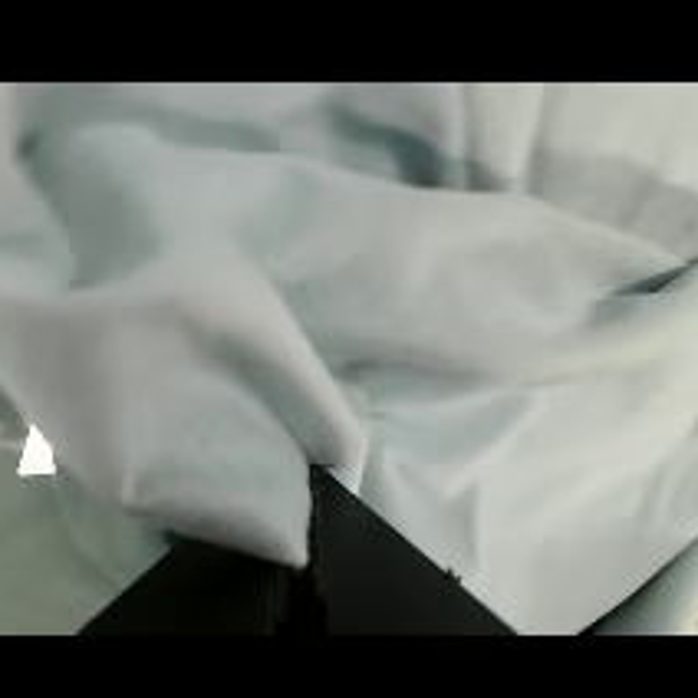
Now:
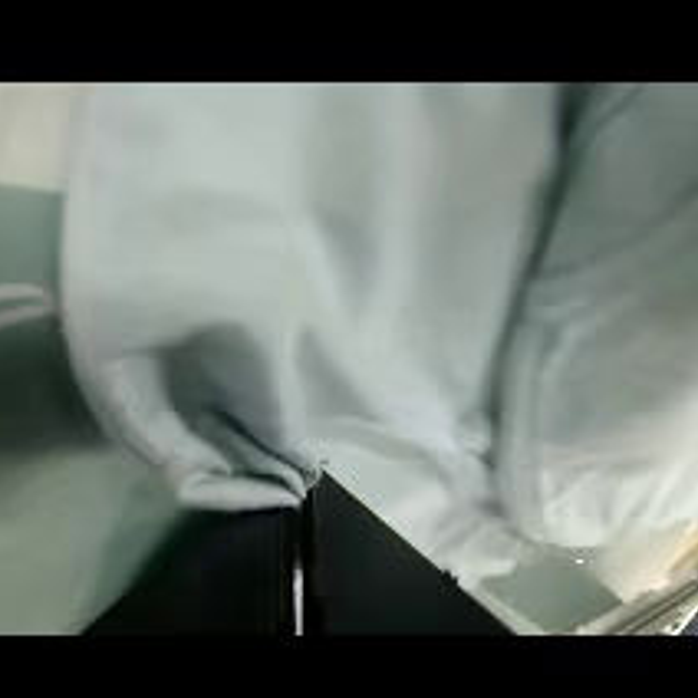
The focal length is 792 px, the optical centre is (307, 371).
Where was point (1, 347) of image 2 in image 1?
out of view
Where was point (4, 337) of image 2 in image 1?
out of view
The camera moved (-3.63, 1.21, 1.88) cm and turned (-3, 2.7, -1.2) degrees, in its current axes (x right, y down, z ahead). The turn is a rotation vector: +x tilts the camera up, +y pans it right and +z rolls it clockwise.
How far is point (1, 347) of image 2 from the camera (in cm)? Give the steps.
Match in image 1: out of view, so can't triangulate
Depth ≈ 12.1 cm
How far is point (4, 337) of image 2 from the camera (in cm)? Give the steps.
Match in image 1: out of view, so can't triangulate
Depth ≈ 12.0 cm
